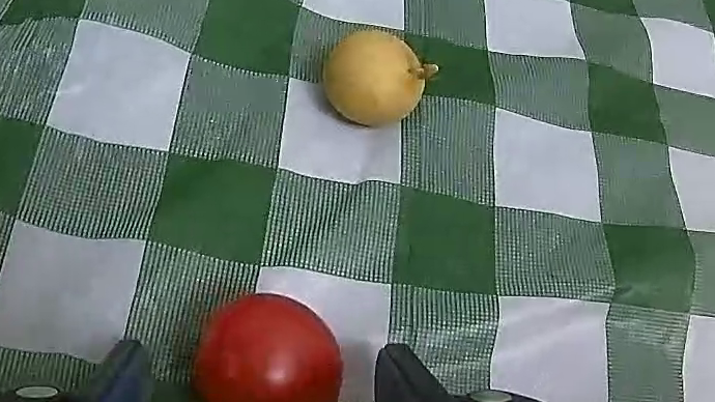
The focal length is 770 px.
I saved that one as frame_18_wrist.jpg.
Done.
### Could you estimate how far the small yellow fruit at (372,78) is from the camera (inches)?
7.6 in.

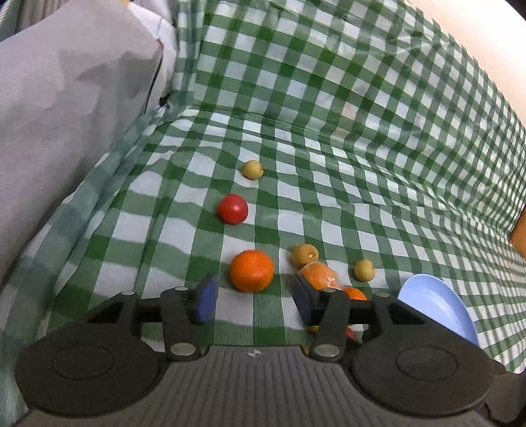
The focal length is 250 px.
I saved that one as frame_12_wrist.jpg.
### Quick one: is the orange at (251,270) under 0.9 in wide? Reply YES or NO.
NO.

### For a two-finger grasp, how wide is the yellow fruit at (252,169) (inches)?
1.0 in.

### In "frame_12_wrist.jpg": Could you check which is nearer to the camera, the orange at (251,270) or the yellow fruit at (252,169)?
The orange.

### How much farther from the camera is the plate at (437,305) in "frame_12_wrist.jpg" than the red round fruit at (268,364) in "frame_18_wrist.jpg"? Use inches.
4.7 in.

